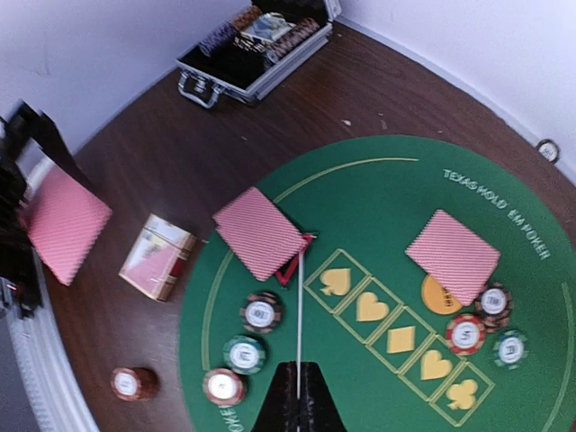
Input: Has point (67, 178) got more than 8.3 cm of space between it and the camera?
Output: yes
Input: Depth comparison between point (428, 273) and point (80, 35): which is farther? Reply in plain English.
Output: Between point (80, 35) and point (428, 273), the one that lies farther from the camera is point (80, 35).
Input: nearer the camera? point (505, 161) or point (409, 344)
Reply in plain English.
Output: Comparing point (505, 161) and point (409, 344), the smaller distance from the camera belongs to point (409, 344).
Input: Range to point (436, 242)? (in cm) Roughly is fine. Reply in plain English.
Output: Along the camera's viewing axis, point (436, 242) is 30 cm out.
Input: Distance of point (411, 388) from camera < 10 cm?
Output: no
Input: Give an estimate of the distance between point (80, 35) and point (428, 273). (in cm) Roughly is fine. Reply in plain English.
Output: Between point (80, 35) and point (428, 273), the distance is 66 cm.
